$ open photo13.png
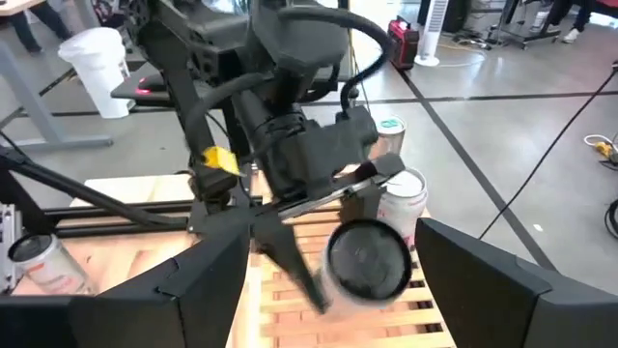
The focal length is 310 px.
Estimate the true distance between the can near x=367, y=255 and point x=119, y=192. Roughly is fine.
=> 73 centimeters.
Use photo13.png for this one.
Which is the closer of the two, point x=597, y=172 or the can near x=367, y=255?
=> The can near x=367, y=255.
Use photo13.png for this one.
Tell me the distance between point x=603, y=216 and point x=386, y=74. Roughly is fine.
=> 210 centimeters.
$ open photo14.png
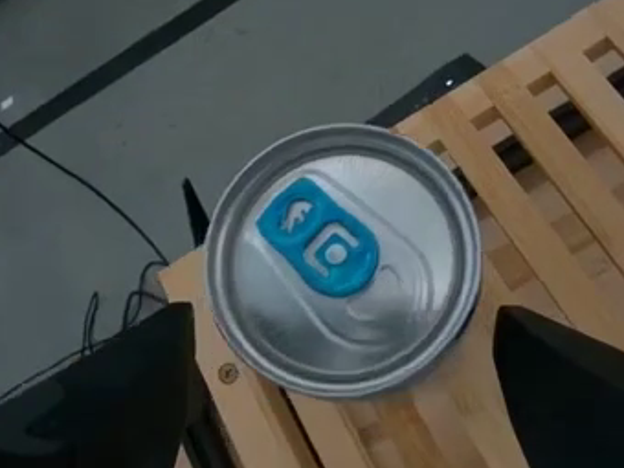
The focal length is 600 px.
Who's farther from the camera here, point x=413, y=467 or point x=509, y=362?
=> Point x=413, y=467.
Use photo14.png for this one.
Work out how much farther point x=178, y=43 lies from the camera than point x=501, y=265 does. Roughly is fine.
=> 132 centimeters.
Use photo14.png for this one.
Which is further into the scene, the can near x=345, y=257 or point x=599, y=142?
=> Point x=599, y=142.
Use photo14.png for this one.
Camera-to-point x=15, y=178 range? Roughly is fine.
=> 157 centimeters.
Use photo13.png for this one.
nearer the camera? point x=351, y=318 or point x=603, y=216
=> Point x=351, y=318.
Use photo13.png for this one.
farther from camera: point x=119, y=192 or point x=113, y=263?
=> Point x=119, y=192.
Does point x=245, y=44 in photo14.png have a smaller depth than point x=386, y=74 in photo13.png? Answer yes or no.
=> Yes.
